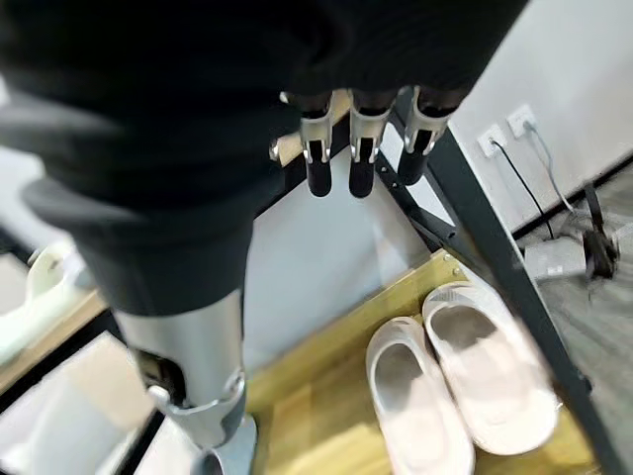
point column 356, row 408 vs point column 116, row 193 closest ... point column 116, row 193
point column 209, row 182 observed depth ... 0.067 m
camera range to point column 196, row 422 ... 0.111 m
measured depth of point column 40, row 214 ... 0.068 m
